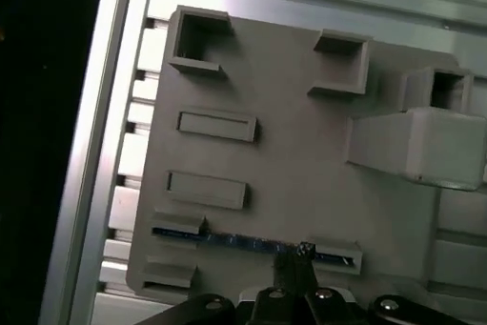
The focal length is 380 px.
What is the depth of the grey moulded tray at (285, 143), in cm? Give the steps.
Physical size ≈ 21.3 cm
Edges: (148, 148), (435, 196)
Apparent size = √((435 − 148)² + (196 − 148)²) = 291 px
Distance from the camera = focal length × physical size ÷ apparent size = 380 × 21.3 ÷ 291 = 27.8 cm
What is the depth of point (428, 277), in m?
0.276
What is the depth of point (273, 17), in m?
0.282
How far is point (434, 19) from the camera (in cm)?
28.8
